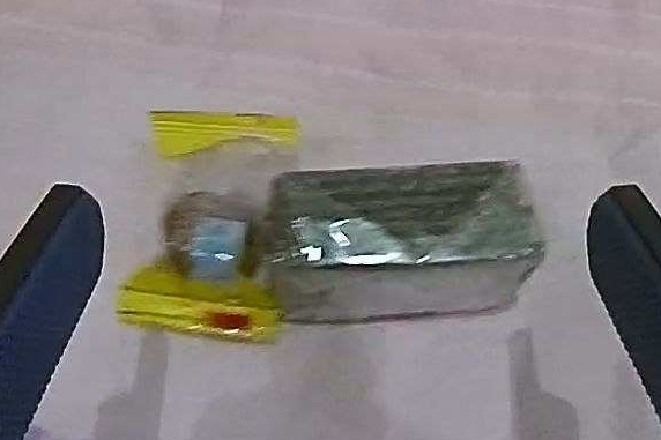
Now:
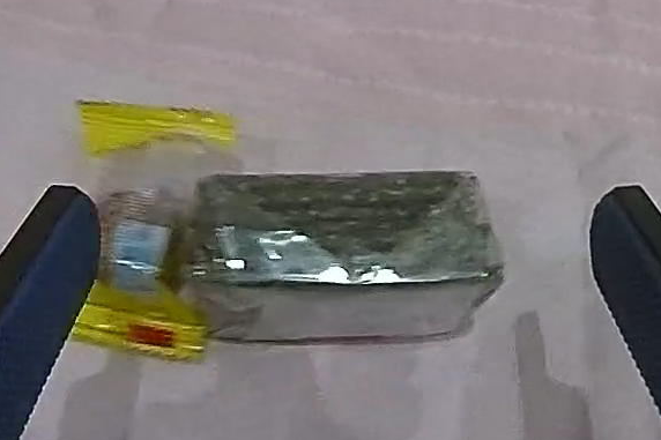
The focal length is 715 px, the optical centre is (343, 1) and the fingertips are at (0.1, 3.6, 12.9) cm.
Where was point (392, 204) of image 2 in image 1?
[447, 191]
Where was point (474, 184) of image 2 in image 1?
[517, 171]
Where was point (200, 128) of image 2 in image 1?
[264, 130]
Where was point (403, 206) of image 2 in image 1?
[456, 193]
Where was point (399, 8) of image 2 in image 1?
[439, 12]
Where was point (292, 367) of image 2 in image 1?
[358, 344]
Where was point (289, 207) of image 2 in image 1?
[356, 198]
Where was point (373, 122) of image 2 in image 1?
[421, 119]
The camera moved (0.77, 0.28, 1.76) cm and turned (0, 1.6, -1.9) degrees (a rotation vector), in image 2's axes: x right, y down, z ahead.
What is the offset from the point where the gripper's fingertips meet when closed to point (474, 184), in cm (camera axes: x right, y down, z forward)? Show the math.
Same point in image 1: (517, 171)
Lens distortion: too large to triangulate
Depth by eye ≈ 14.1 cm
Right of the camera = (x − centre x) × depth ÷ focal length = (474 − 343) × 14.1 ÷ 715 = 2.6 cm
Down from the camera = (y − centre y) × depth ÷ focal length = (184 − 1) × 14.1 ÷ 715 = 3.6 cm
Offset = (right, down, depth) − fingertips = (2.6, 3.6, 14.1) − (0.1, 3.6, 12.9) = (2.5, 0.0, 1.2) cm
Between the fingers? maybe
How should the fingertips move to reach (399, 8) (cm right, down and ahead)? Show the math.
Same point in image 1: (439, 12)
Lens distortion: small
Without the rotation = (439, 12) rotated by (0, -1.6, 1.9) degrees = (418, 15)
Parallax in x = 418 − 399 = 19 px
Pixels from centre = 418 − 343 = 75 px
Depth = (focal length × move right − pixels from centre × move ahead) ÷ parallax = (715 × 0.77 − 75 × 1.76) ÷ 19 = (550.55 − 132) ÷ 19 = 418.55 ÷ 19 = 22.0 cm
Right of the camera = (x − centre x) × depth ÷ focal length = (399 − 343) × 22.0 ÷ 715 = 1.7 cm
Down from the camera = (y − centre y) × depth ÷ focal length = (8 − 1) × 22.0 ÷ 715 = 0.2 cm
Offset = (right, down, depth) − fingertips = (1.7, 0.2, 22.0) − (0.1, 3.6, 12.9) = (1.6, -3.4, 9.1) cm
Between the fingers? no
